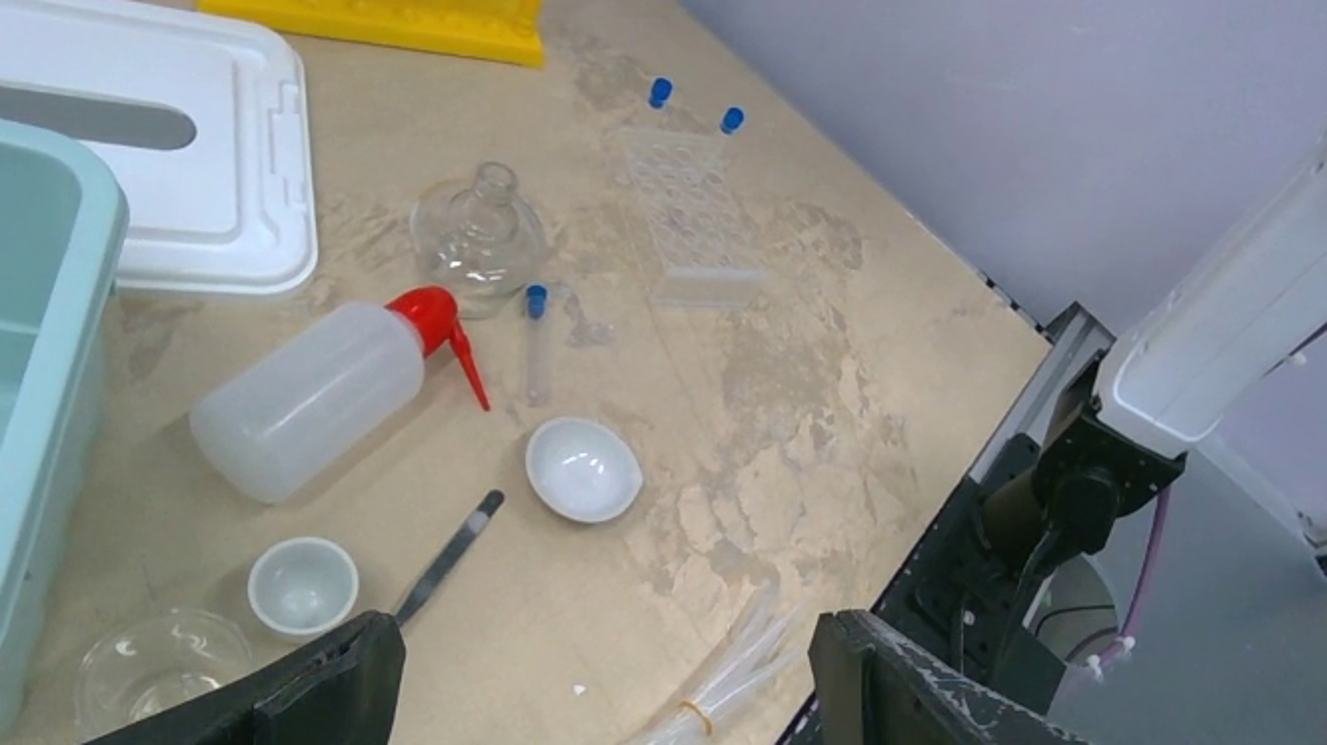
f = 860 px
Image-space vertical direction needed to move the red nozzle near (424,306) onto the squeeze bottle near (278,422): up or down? down
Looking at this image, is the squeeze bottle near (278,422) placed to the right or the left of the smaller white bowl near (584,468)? left
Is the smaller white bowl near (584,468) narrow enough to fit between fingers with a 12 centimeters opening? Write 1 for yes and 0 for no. 1
